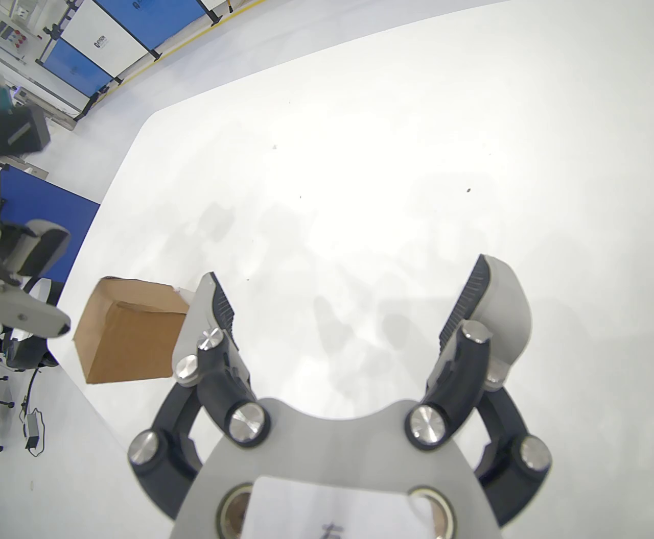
Q: I'd like the distance from the camera to the carton near <126, 331>. I need it in m. Digits only.
A: 0.214
Q: I'd like the distance from the camera to the spot at <345, 35>. I need it in m. Digits only.
A: 1.463
Q: I'd like the distance from the camera to the spot at <305, 165>. I need it in m. Digits only.
A: 0.295
Q: I'd like the distance from the camera to the spot at <514, 380>. I need it in m. Digits only.
A: 0.150
Q: I'd like the distance from the camera to the spot at <121, 322>. I need it in m. Digits only.
A: 0.211
Q: I'd like the distance from the camera to the spot at <238, 52>. I need it in m. Digits only.
A: 2.077
